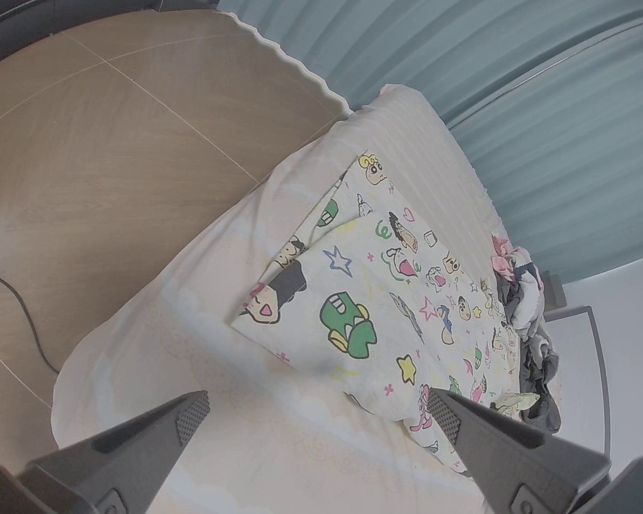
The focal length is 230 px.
Prompt: Pixel [228, 91] vs pixel [189, 154]: is the first one farther from the camera?
1) No 2) Yes
Response: 2

Prompt: What's the distance to pixel [450, 477] from the camera position?
1) 45 millimeters 2) 182 millimeters 3) 72 millimeters 4) 115 millimeters
Response: 2

Prompt: I want to know how far pixel [284, 95] is from the camera.
1) 738 millimeters 2) 375 millimeters 3) 526 millimeters 4) 1036 millimeters
Response: 4

Prompt: Less than 300 millimeters from the camera: is that where pixel [385, 307] is?
1) No 2) Yes
Response: 2

Prompt: checking depth order, pixel [357, 378] or pixel [527, 355] nearer the camera?
1) pixel [527, 355] 2) pixel [357, 378]
Response: 2

